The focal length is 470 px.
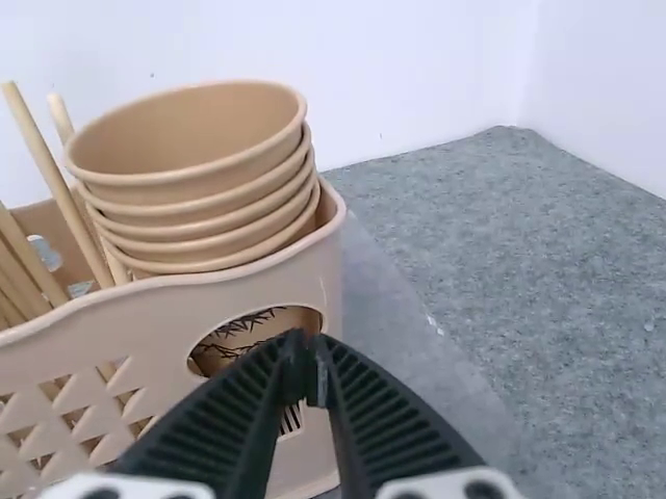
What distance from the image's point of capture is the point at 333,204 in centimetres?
16.8

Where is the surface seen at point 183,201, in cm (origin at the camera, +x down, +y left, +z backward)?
(-1.4, 4.4, -13.1)

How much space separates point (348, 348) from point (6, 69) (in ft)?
1.315

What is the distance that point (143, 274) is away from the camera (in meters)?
0.152

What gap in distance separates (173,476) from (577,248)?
0.385 metres

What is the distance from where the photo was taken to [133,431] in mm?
171

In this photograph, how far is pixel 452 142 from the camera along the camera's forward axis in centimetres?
57.2

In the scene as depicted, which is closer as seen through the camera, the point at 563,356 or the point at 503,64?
the point at 563,356

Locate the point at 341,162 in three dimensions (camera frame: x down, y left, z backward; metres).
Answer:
(-0.101, 0.001, -0.541)

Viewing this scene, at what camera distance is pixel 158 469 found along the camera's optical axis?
0.080 meters

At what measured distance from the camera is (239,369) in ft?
0.351

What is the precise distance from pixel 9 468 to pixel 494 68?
22.93 inches

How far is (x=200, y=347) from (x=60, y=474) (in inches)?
2.63

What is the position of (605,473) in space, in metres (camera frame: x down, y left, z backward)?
(0.115, -0.135, -0.242)

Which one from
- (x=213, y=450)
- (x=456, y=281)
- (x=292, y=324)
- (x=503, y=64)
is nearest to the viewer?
(x=213, y=450)

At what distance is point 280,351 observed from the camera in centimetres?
11.8

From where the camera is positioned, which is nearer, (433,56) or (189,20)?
(189,20)

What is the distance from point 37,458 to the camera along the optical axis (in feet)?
0.530

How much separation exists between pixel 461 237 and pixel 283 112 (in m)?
0.280

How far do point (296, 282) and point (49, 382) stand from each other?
8.2 cm

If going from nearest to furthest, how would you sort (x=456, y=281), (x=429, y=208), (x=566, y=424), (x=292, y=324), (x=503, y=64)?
(x=292, y=324) < (x=566, y=424) < (x=456, y=281) < (x=429, y=208) < (x=503, y=64)

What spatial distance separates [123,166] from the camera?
0.164 meters
